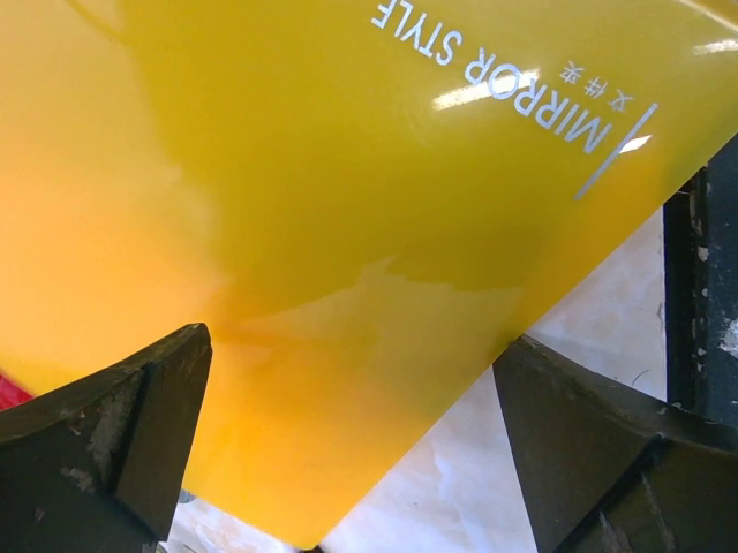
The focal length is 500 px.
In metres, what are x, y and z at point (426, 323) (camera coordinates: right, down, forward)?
(0.016, 0.013, 0.139)

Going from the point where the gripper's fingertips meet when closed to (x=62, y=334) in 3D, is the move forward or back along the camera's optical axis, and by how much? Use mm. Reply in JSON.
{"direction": "forward", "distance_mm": 22}

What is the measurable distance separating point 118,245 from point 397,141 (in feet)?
0.306

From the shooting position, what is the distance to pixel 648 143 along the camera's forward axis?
10.5 cm

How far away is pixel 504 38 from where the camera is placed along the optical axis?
102mm

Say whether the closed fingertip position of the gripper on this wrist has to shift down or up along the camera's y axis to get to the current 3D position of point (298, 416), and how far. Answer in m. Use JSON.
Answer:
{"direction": "down", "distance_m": 0.027}

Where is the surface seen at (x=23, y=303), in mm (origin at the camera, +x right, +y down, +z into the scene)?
(-122, 10, 169)

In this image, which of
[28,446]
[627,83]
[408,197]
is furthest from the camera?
[408,197]

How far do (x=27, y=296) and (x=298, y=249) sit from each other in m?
0.106

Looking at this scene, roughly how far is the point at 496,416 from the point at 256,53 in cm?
12.8

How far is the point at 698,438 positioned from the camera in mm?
72

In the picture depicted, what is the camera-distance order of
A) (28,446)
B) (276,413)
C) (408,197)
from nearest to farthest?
(28,446)
(408,197)
(276,413)

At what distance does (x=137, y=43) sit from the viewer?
126mm

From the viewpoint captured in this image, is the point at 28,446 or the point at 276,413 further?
the point at 276,413

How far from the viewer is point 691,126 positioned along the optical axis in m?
0.104

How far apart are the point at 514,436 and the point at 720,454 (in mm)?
73

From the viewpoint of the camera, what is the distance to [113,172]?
14.1 cm

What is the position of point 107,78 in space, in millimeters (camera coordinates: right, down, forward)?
(-71, -54, 131)

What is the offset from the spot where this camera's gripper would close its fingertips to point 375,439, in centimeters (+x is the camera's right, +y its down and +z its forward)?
(0.9, 3.5, 1.6)

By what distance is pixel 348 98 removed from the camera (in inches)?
4.56

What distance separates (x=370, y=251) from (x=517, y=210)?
0.125ft

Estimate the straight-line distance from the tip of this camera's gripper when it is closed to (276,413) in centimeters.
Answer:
4.0

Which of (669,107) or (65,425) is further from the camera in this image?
(669,107)

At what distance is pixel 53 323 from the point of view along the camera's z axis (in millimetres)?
170

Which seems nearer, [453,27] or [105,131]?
[453,27]

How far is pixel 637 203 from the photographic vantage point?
4.46 inches

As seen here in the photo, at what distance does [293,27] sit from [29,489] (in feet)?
0.342
